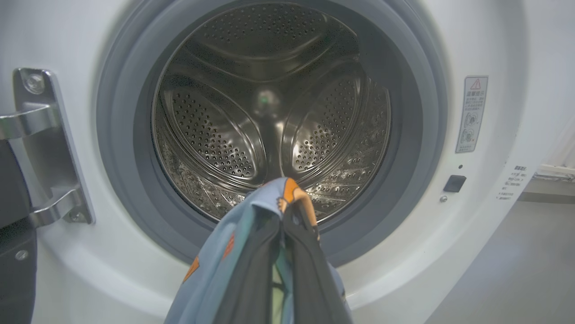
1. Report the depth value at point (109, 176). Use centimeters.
18.5 centimeters
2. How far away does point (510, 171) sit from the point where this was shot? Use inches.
9.4 inches
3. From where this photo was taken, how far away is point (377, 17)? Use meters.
0.170 meters
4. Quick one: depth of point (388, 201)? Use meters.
0.279 meters
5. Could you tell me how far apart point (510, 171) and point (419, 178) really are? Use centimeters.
10.4 centimeters
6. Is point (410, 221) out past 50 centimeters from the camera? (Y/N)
N
